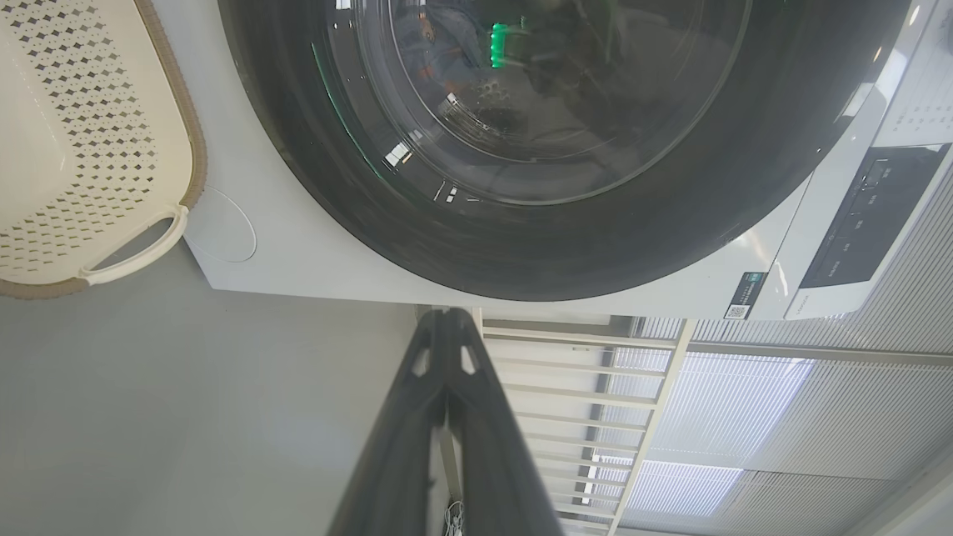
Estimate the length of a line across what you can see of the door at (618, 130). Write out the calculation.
Real size: about 44.2 cm
Endpoints: (264, 130), (843, 130)
Apparent size = 843 - 264 = 579 px
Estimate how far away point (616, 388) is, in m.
1.513
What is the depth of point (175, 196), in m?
0.377
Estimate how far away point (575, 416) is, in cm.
162.5
